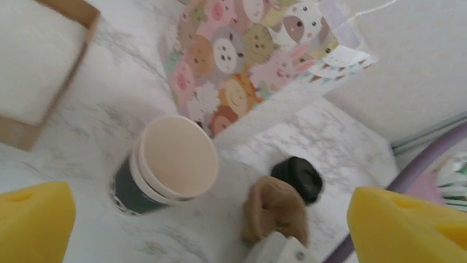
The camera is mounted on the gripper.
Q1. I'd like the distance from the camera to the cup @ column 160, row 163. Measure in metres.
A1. 0.313 m

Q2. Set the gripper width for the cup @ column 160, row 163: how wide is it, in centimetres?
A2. 7.9 cm

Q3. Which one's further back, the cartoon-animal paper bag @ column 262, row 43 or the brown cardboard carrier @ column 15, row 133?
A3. the cartoon-animal paper bag

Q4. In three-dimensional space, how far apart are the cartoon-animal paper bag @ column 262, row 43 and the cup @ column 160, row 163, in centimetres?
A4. 18.7 cm

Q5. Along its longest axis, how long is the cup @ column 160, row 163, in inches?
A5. 4.6 in

